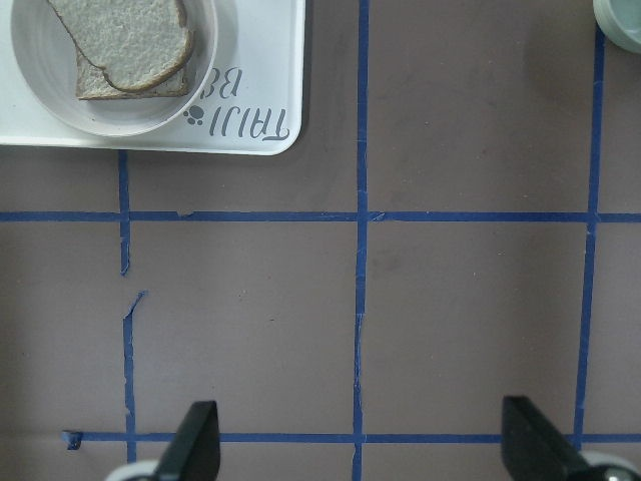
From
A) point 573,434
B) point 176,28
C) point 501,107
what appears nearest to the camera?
point 176,28

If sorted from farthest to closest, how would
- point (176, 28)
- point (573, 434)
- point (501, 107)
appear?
point (573, 434)
point (501, 107)
point (176, 28)

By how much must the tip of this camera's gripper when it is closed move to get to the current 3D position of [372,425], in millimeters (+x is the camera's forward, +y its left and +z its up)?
(337, -38, -142)

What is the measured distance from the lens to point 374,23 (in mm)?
457

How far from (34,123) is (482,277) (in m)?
0.484

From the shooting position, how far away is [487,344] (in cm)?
48.8

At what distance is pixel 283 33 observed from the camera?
0.458m

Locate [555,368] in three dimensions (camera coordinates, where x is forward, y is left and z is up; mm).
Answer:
(490, -243, -139)

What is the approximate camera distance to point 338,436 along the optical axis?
49.8cm

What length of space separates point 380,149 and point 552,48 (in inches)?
7.77

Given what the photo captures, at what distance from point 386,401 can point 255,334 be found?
0.156 meters

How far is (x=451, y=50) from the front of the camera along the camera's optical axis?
0.459m

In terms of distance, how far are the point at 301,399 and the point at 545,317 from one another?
271 mm

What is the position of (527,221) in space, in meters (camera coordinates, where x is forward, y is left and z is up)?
(0.475, -0.206, 0.016)

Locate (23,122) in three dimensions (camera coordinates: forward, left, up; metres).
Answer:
(0.468, 0.308, 0.116)

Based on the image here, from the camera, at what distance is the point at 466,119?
0.466m

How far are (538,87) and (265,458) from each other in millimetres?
479

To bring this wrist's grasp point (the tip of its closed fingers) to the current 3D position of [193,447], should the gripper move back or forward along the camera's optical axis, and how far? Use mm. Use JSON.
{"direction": "back", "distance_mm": 42}

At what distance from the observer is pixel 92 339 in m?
0.483

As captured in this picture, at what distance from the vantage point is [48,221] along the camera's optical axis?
0.474 m

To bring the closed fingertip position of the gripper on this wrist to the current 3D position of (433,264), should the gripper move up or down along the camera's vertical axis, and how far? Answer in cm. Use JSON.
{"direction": "up", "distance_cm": 3.2}

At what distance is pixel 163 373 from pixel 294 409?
14.4 cm

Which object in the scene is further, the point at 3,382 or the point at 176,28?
the point at 3,382

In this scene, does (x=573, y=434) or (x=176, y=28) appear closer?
(x=176, y=28)

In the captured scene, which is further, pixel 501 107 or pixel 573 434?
pixel 573 434

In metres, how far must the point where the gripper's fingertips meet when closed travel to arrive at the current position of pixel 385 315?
0.330

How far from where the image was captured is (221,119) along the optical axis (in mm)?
466
